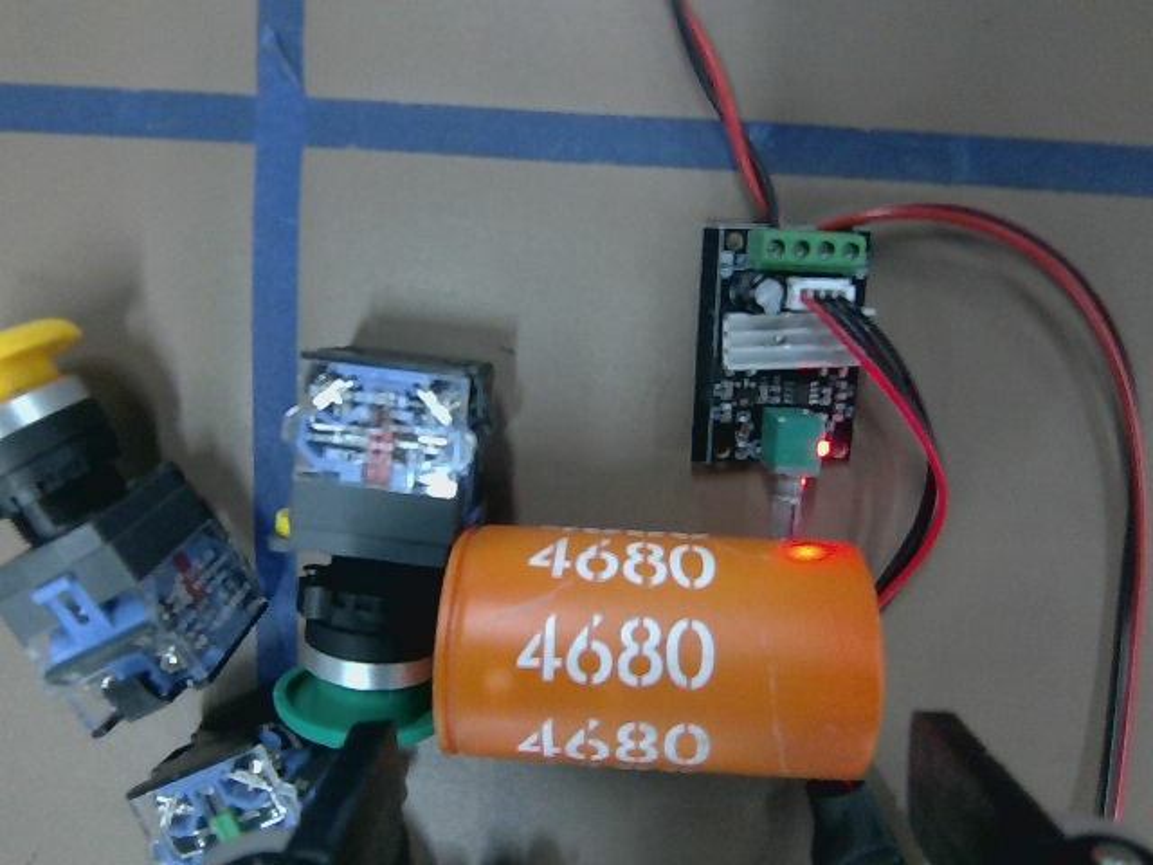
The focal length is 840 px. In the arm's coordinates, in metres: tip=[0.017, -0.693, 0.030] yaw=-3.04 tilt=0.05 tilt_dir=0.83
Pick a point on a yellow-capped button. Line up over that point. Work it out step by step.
Yellow-capped button: at (29, 346)
Going straight down, the gripper lands at: (646, 735)
Error right in the image ≈ -0.115 m
Error up in the image ≈ 0.077 m
Image right, in the arm's axes = (cos(yaw), sin(yaw)) = (cos(-3.04), sin(-3.04)) = (-0.995, -0.101)
Image up, in the arm's axes = (-sin(yaw), cos(yaw)) = (0.101, -0.995)
Move = error right * image right + error up * image up = -0.115 * (-0.995, -0.101) + 0.077 * (0.101, -0.995) = (0.122, -0.065) m
New position = tip + move = (0.017, -0.693) + (0.122, -0.065) = (0.139, -0.758) m
Distance to move = sqrt(0.122^2 + (-0.065)^2) = 0.138 m
Lined up before moving (within 0.02 m)? 0.138 >= 0.02, so no
